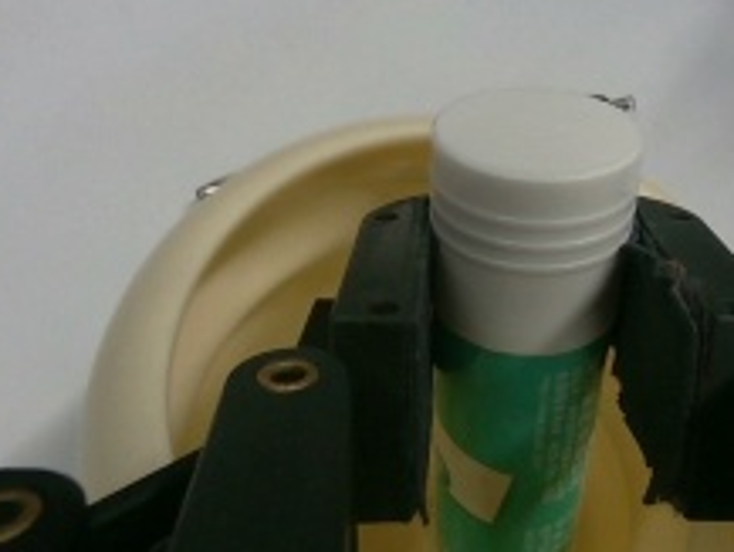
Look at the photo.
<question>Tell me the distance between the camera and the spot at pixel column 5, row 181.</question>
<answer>23.2 cm.</answer>
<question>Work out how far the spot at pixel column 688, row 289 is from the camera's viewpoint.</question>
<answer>7.6 cm.</answer>
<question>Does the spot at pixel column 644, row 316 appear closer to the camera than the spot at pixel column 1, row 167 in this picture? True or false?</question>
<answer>True.</answer>
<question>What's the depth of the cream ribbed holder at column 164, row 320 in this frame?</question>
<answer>10.0 cm.</answer>
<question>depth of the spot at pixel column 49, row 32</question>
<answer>26.5 cm.</answer>
